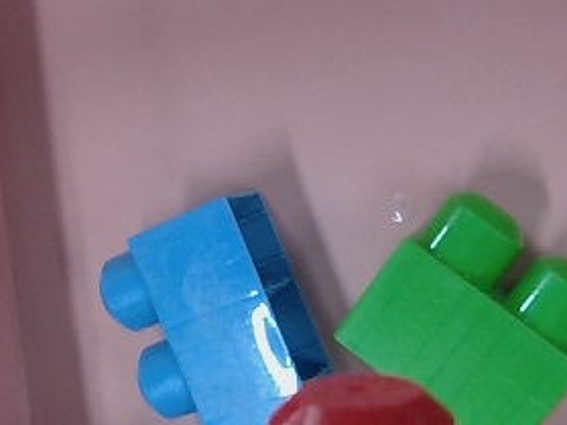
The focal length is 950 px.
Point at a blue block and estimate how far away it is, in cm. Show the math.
Pixel: (206, 275)
Opposite edges: (142, 394), (314, 321)
Apparent size = sqrt((314 - 142)^2 + (394 - 321)^2) = 187 px
Physical size: about 6.2 cm
Distance from the camera = focal length * physical size / apparent size = 950 * 6.2 / 187 = 31.5 cm
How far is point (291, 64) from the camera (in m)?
0.311
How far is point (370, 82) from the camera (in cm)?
30.4
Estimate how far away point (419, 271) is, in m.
0.276
